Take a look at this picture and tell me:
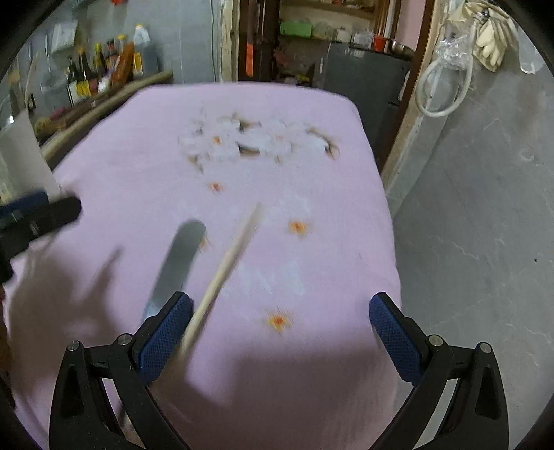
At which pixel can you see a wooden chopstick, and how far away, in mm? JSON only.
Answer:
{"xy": [225, 267], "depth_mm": 125}

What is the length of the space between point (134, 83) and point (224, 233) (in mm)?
795

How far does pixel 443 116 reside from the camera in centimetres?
51.2

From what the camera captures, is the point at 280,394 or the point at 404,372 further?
the point at 280,394

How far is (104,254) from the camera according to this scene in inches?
4.80

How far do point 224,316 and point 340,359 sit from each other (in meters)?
0.067

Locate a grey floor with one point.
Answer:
[467, 225]

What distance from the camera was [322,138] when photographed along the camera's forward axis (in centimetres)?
23.2

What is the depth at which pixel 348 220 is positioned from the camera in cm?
15.5

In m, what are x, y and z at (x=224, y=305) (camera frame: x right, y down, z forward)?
(-0.029, 0.040, 0.111)

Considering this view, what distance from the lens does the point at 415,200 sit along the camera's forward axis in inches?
30.28

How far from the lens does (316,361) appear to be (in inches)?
3.77

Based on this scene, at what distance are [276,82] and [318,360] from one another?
1.746m

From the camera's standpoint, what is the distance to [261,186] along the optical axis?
0.560ft

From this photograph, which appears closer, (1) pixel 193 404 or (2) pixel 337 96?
(1) pixel 193 404

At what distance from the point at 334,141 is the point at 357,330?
20.7 centimetres

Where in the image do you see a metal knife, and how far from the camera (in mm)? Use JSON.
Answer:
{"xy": [177, 267], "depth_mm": 123}

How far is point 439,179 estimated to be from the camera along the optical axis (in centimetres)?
59.5

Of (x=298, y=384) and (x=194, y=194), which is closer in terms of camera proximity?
(x=298, y=384)

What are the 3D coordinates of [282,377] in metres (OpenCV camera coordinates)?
(0.002, 0.072, 0.090)
